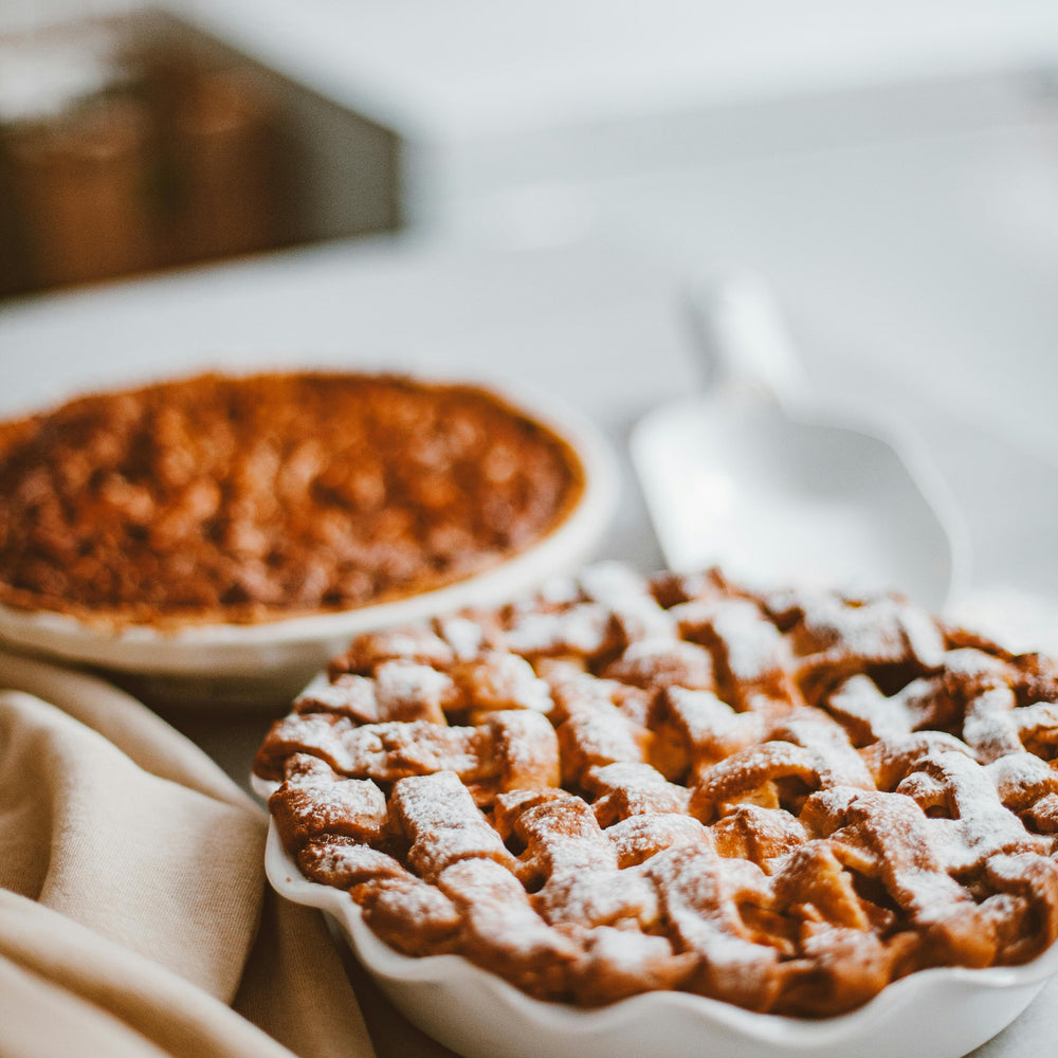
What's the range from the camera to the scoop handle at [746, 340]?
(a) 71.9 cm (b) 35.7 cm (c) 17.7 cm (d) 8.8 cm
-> (a)
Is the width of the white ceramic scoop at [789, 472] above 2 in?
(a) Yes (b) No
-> (a)
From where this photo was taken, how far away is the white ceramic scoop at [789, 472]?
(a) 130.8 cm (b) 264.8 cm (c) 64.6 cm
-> (c)
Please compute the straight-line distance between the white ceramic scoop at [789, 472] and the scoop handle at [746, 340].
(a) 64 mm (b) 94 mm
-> (b)
